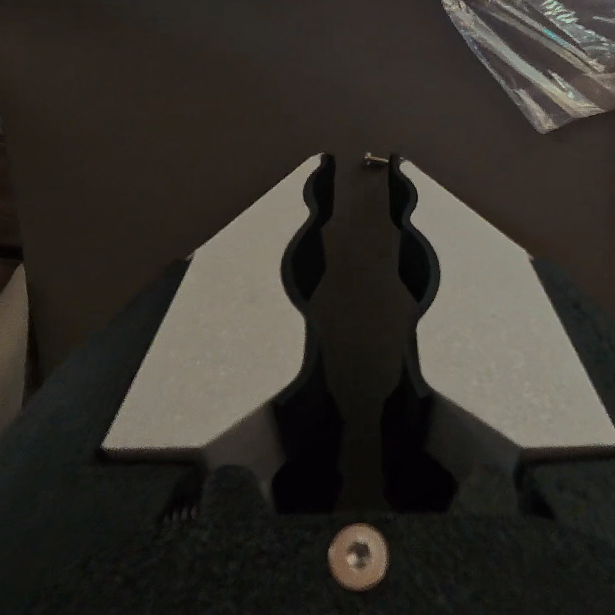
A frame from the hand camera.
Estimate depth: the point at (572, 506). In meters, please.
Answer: about 0.060 meters
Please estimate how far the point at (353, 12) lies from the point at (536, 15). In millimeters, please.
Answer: about 61 millimeters
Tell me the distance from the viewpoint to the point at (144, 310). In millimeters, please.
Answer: about 89 millimeters
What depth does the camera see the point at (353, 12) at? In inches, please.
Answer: about 6.1 inches
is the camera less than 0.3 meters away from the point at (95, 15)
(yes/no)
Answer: yes
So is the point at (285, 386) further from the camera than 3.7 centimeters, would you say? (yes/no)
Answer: yes
